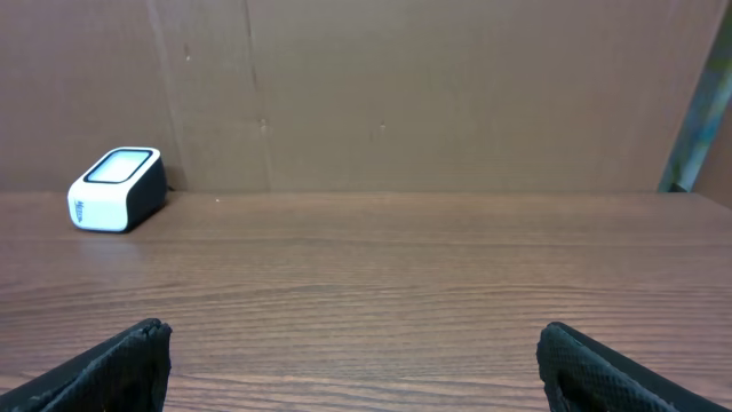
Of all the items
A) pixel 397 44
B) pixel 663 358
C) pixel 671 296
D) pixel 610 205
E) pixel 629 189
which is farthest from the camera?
pixel 629 189

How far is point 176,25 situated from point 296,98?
0.654ft

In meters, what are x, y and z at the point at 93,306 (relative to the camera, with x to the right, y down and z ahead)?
(-0.279, 0.105, 0.380)

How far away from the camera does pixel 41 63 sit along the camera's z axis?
1.870 ft

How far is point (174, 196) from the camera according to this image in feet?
2.083

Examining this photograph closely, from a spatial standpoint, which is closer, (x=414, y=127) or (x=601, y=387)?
(x=601, y=387)

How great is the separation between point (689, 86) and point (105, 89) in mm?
900

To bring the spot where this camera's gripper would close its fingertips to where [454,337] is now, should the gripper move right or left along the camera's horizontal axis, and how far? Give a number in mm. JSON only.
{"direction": "right", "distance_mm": 84}

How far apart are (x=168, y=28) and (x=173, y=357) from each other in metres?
0.465

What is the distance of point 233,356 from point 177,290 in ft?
0.422

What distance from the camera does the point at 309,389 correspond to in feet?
0.951

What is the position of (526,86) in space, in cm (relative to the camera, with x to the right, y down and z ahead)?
(24.9, -17.9, 56.1)

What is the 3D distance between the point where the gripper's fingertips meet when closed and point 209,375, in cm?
26.5

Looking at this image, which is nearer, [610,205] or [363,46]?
[363,46]

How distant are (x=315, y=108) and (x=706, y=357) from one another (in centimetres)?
53.7

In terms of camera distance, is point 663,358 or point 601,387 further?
point 663,358

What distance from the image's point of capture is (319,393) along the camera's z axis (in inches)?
11.33

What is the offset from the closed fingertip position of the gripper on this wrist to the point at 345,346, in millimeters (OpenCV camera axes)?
(-15, 91, 236)

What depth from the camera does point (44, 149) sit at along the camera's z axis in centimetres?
63.2

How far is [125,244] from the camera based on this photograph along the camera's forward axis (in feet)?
1.611

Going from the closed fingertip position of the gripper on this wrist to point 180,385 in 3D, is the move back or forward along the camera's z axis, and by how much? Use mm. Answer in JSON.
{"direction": "forward", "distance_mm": 200}

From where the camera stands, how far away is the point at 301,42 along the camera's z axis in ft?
1.784

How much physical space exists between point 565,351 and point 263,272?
1.266 feet

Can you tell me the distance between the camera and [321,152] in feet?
2.023

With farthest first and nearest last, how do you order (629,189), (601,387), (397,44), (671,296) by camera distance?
(629,189), (397,44), (671,296), (601,387)

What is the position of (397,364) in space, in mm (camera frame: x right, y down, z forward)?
(29, 135, 312)

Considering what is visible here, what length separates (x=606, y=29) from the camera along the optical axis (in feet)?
1.717
